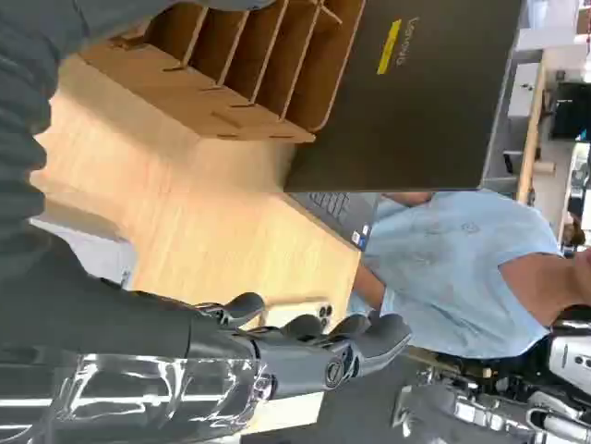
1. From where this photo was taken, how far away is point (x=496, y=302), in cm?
81.6
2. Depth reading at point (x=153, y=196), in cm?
35.2
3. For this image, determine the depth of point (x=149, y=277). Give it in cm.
35.8
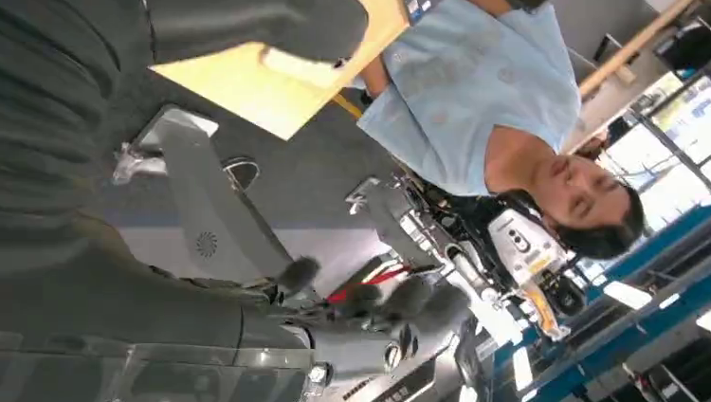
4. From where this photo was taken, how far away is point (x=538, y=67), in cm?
90.7
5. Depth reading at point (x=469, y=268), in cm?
212.7
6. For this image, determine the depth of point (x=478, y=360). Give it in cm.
523.9
